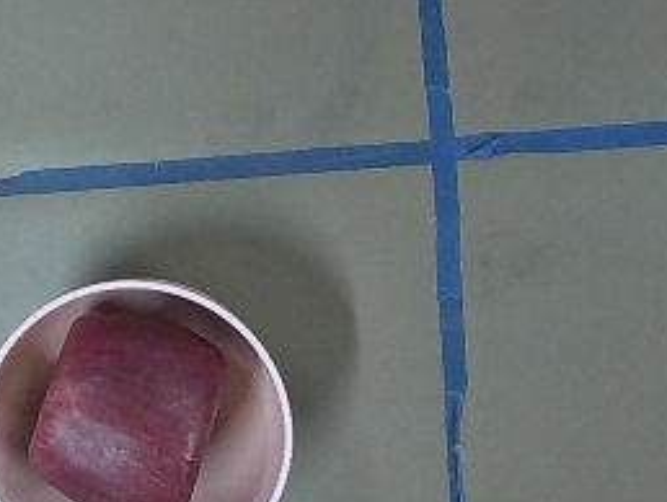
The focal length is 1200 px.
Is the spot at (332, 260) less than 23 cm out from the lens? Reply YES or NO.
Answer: NO
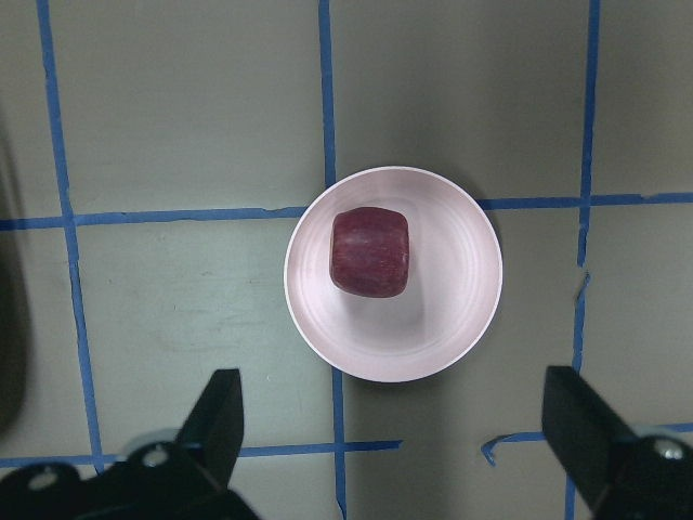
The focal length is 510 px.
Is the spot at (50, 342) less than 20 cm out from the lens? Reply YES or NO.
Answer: NO
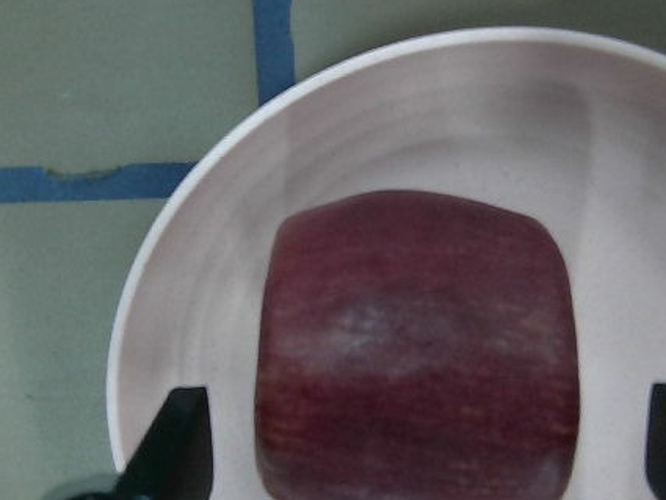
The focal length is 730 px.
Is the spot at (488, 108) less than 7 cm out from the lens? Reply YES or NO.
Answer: NO
